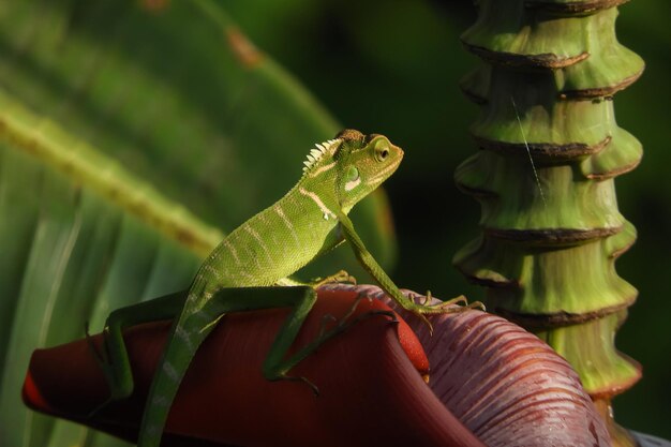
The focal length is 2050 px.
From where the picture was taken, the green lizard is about 30.9 inches away.
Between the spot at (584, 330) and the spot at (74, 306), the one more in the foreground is the spot at (584, 330).
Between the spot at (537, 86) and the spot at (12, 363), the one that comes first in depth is the spot at (537, 86).
